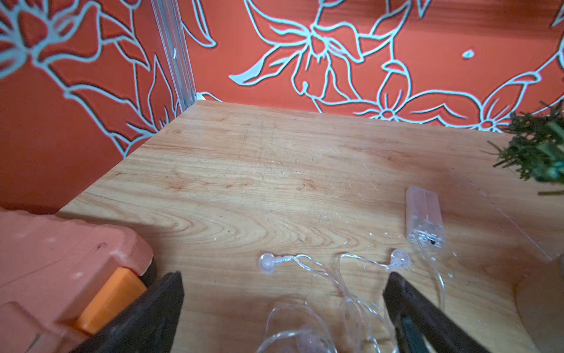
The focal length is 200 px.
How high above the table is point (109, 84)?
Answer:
8.0cm
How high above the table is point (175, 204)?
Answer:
0.0cm
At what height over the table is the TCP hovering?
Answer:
9.0cm
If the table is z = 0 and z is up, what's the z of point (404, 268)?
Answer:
0.0cm
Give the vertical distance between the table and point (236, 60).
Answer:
8.6cm
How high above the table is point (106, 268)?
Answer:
5.4cm
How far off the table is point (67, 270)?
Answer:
5.9cm
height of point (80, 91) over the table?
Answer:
8.5cm
